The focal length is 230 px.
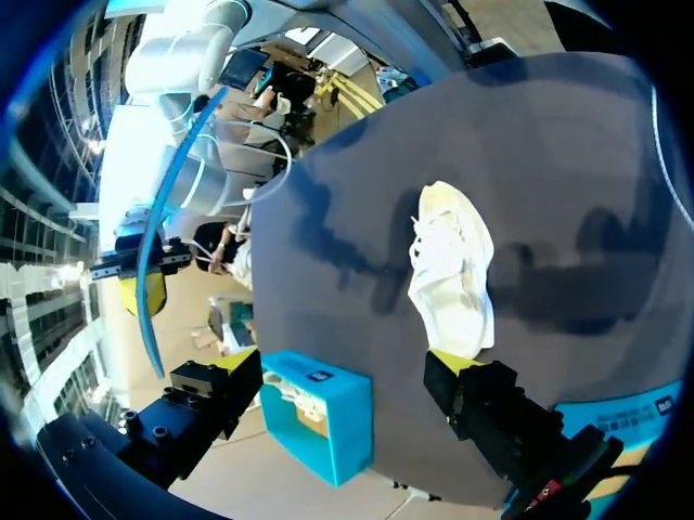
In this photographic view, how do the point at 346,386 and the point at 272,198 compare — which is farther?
the point at 272,198

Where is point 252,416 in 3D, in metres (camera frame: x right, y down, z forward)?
(-1.035, 1.692, 2.015)

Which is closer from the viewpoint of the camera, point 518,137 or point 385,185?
point 518,137

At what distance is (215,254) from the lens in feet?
5.12

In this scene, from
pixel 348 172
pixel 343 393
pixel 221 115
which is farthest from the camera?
pixel 221 115

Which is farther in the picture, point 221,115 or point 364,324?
point 221,115

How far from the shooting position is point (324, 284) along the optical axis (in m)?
0.60

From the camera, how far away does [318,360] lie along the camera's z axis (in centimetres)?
62.5

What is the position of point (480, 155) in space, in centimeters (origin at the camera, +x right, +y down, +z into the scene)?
(23.5, -19.1, 31.2)

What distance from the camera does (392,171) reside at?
0.45m

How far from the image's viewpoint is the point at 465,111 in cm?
31.8

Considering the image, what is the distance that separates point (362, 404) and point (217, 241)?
1675 mm

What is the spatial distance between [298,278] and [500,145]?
625 millimetres

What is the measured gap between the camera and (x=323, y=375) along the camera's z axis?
0.52 meters

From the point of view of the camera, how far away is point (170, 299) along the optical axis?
1.75 m

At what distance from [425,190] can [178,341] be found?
2534mm

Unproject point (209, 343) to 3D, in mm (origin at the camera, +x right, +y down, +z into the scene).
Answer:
(-1172, 682, 1668)

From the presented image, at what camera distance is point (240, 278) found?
1695 mm

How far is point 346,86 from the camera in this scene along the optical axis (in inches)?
64.22

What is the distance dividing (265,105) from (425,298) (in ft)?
6.62

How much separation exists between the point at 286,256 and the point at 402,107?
56.3 centimetres

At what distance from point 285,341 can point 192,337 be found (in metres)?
1.87

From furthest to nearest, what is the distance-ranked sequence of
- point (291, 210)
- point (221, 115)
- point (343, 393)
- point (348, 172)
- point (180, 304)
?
point (180, 304), point (221, 115), point (291, 210), point (348, 172), point (343, 393)
